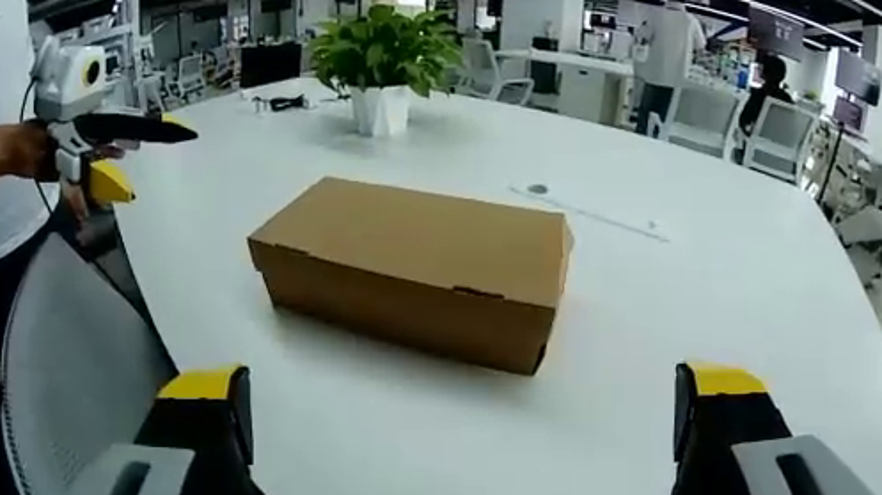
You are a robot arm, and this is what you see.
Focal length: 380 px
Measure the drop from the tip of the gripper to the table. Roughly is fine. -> The drop is 0.18 meters.
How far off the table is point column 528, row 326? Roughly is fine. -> It's 0.07 meters up.
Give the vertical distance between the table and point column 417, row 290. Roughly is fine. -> Its height is 0.08 meters.
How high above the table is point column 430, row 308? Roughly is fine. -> It's 0.07 meters up.
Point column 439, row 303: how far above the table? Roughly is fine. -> Its height is 0.07 meters.
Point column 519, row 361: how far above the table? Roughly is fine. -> It's 0.02 meters up.
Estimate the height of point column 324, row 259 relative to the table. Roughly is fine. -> Its height is 0.09 meters.
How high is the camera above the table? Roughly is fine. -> The camera is at 0.29 meters.
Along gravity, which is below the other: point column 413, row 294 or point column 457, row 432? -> It's point column 457, row 432.
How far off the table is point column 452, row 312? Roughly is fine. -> It's 0.07 meters up.
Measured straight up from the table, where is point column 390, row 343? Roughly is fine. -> It's 0.00 meters up.
